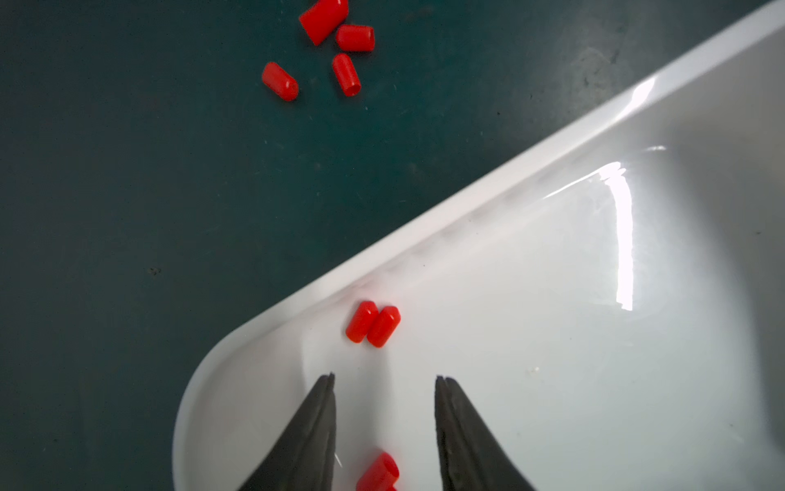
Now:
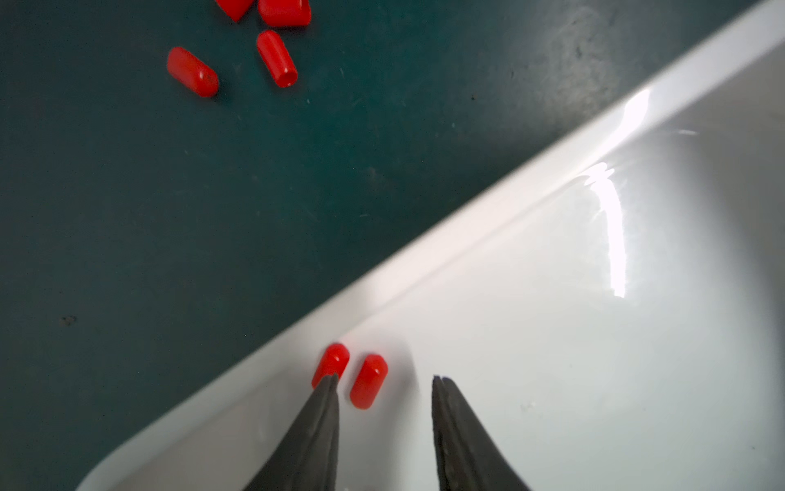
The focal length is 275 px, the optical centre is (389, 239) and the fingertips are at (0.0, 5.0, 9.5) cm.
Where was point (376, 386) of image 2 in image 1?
[390, 329]
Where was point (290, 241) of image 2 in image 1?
[341, 218]
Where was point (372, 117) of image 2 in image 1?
[416, 123]
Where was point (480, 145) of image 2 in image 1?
[502, 150]
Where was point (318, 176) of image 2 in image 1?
[369, 167]
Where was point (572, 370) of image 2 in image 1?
[570, 345]
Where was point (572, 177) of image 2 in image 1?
[576, 180]
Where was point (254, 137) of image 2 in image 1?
[322, 134]
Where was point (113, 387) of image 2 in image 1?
[183, 329]
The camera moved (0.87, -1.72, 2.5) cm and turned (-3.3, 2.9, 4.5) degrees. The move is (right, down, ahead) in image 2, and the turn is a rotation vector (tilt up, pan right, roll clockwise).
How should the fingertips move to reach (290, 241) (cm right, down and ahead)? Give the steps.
Match in image 1: (341, 218)
Lens distortion: small
Without the rotation = (341, 218) rotated by (3.3, -2.9, -4.5) degrees = (324, 206)
Parallax in y = 206 - 241 = -35 px
Pixels from centre = 206 - 239 = -33 px
Depth = (focal length × move down - pixels from centre × move ahead) / parallax = (275 × (-1.72) - (-33) × 2.5) / (-35) = (-473 - (-82.5)) / (-35) = -390.5 / (-35) = 11.2 cm
Right of the camera = (x - centre x) × depth / focal length = (290 - 389) × 11.2 / 275 = -4.0 cm
Down from the camera = (y - centre y) × depth / focal length = (241 - 239) × 11.2 / 275 = 0.1 cm
From the fingertips = (right, down, depth) - fingertips = (-4.0, 0.1, 11.2) - (0.0, 5.0, 9.5) = (-4.0, -4.9, 1.7) cm
Between the fingers? no
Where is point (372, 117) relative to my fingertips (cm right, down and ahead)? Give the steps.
Match in image 1: (416, 123)
Lens distortion: small
Without the rotation = (416, 123) rotated by (3.3, -2.9, -4.5) degrees = (393, 103)
Parallax in x = 393 - 372 = 21 px
Pixels from centre = 393 - 389 = 4 px
Depth = (focal length × move right - pixels from centre × move ahead) / parallax = (275 × 0.87 - 4 × 2.5) / 21 = (239.25 - 10) / 21 = 229.25 / 21 = 10.9 cm
Right of the camera ≈ -0.7 cm
Down from the camera ≈ -4.6 cm
From the fingertips = (right, down, depth) - fingertips = (-0.7, -4.6, 10.9) - (0.0, 5.0, 9.5) = (-0.7, -9.6, 1.4) cm
Between the fingers? no
